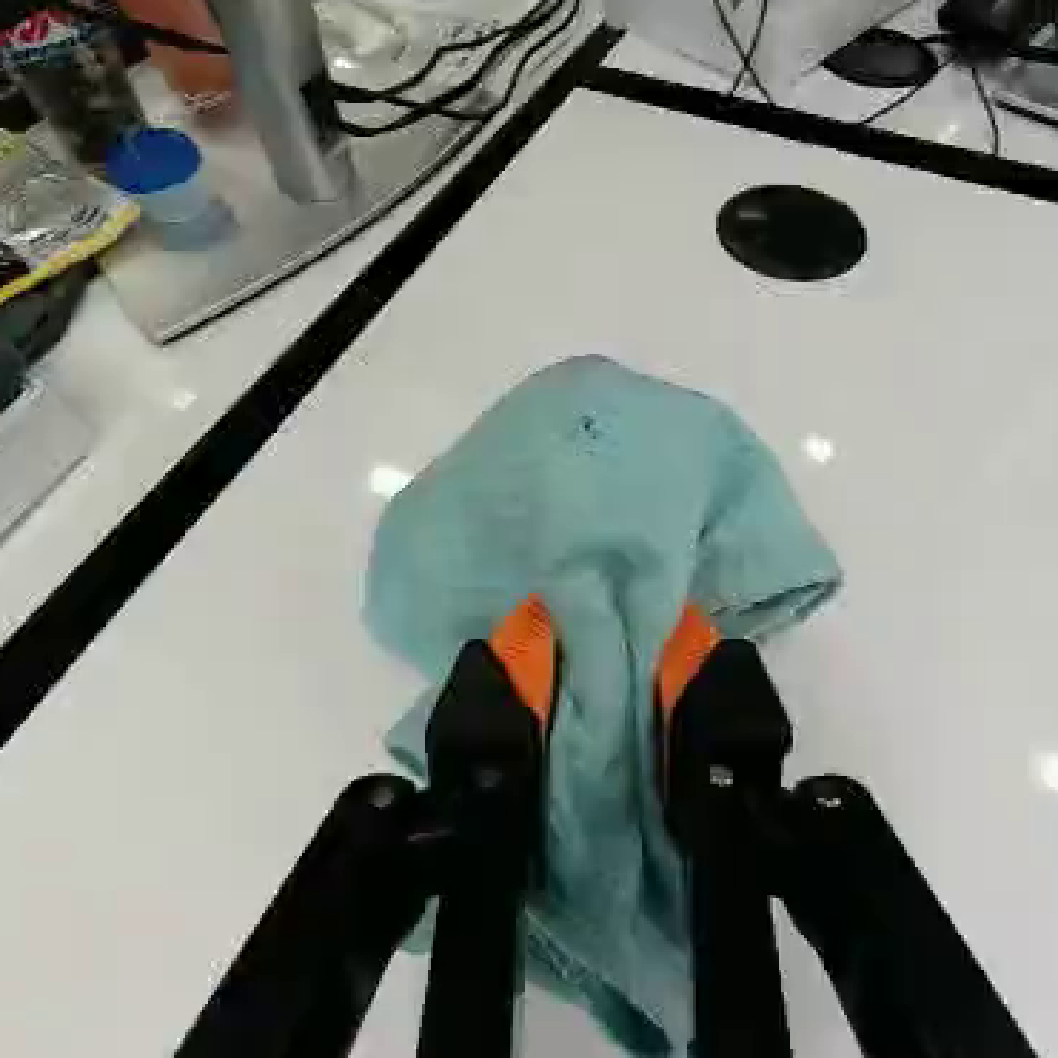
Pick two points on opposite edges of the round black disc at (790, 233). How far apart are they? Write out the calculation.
Physical size ≈ 8.6 cm
Opposite edges: (720, 233), (865, 233)
Size in pixels = 865 − 720 = 145 px
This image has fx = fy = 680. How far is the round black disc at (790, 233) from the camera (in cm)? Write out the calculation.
Distance from the camera = focal length × physical size / size in pixels = 680 × 8.6 / 145 = 40.3 cm
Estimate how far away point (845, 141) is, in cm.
46.0
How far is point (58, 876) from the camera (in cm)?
21.9
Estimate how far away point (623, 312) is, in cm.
36.4
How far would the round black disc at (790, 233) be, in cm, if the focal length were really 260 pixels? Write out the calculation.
Distance from the camera = focal length × physical size / size in pixels = 260 × 8.6 / 145 = 15.4 cm
